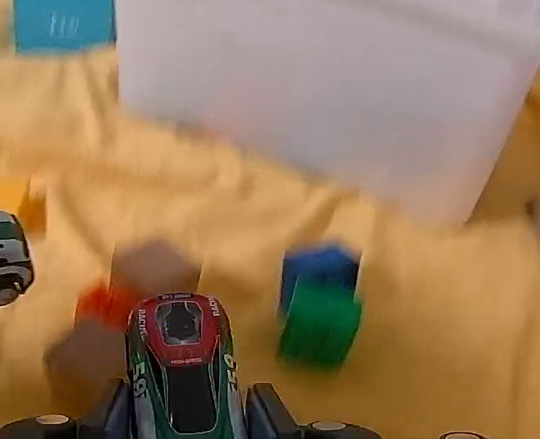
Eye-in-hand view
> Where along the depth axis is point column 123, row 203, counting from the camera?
0.323 m
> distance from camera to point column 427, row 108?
0.308 m
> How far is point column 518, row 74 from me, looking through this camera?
0.278 m
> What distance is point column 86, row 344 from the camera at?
0.224 m
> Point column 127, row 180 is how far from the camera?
0.335 m
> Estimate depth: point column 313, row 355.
0.261 m
